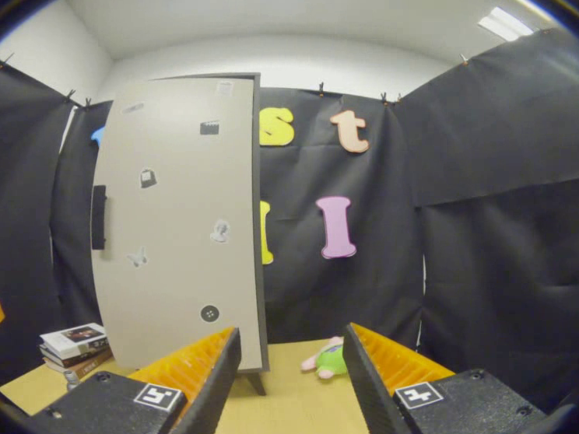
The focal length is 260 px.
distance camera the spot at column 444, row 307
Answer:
1.016 m.
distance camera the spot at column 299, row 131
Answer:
1.212 m.
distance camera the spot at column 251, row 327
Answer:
0.514 m.
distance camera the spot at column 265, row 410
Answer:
0.461 m.
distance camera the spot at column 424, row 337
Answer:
1.111 m.
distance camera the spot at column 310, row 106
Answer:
1.243 m.
